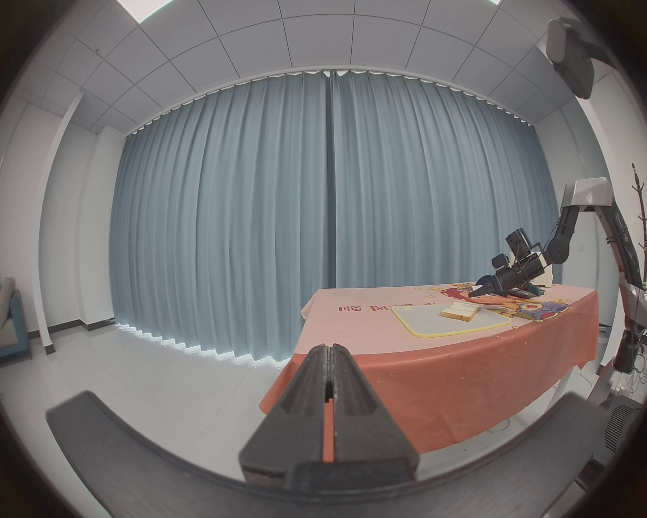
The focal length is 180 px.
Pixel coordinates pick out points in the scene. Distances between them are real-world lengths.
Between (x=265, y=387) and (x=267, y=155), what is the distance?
1783 millimetres

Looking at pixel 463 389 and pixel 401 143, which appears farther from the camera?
pixel 401 143

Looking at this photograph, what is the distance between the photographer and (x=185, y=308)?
1.350 metres

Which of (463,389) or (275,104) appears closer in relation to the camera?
(463,389)

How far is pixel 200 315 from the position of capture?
1.343 metres

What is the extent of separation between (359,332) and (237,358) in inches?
58.52

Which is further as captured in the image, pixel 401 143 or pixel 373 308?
pixel 401 143

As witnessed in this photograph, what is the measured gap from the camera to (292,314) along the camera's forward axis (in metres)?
1.315

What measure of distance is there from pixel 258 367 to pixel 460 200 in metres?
2.209

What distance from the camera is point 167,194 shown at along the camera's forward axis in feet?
4.399

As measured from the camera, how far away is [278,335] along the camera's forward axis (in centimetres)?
132.7

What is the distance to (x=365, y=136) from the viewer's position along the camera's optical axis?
1283mm

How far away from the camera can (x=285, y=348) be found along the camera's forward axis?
133.7 centimetres

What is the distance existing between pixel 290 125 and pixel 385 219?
1168 millimetres

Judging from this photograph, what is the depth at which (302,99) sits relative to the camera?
50.61 inches

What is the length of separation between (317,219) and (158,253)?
1604 millimetres

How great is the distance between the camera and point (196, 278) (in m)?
1.345

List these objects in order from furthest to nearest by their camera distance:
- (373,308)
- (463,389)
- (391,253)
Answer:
(391,253) → (373,308) → (463,389)

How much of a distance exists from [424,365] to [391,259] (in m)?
1.126

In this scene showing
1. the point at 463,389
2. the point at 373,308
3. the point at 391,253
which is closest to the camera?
the point at 463,389

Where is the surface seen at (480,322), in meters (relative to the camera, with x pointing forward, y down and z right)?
(0.292, 0.141, 0.347)

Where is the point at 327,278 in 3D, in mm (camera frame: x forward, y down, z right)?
(1293, 153, 34)

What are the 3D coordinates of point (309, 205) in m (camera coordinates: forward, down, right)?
(1.298, -0.395, -0.097)
